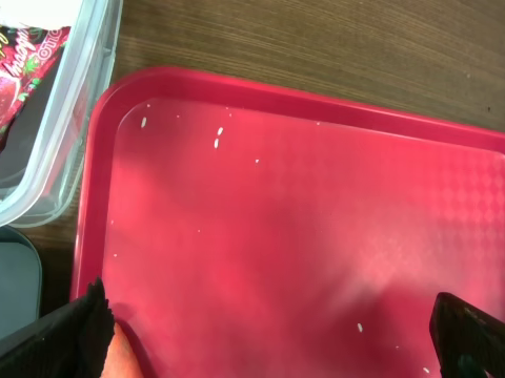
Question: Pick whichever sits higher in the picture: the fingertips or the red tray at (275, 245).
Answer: the red tray at (275, 245)

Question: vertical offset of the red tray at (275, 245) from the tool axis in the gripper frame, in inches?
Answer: down by 2.7 inches

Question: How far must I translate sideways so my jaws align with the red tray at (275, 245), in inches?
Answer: right by 0.1 inches

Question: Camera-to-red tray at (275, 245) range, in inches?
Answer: 9.5 inches

